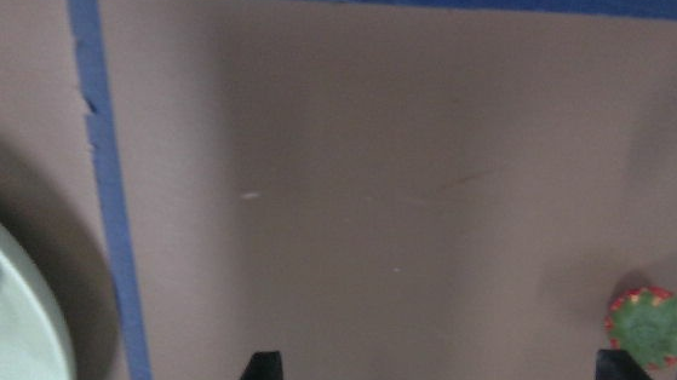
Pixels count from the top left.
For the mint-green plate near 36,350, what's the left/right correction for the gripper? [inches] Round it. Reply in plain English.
That's 6 in left.
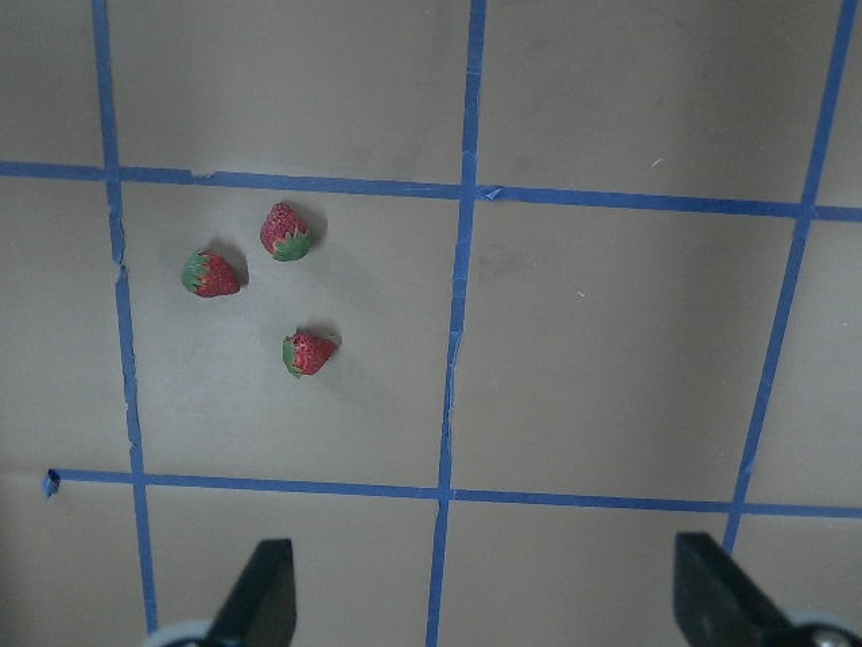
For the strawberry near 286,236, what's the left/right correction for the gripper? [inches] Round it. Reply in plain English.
That's 4 in left.
